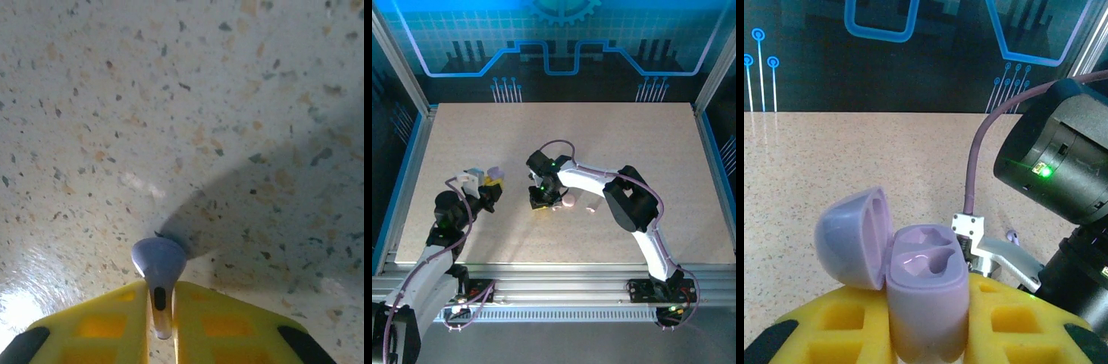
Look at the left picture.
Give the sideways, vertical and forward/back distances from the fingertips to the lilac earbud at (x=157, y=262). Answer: Left by 0.1 cm, up by 1.5 cm, back by 0.3 cm
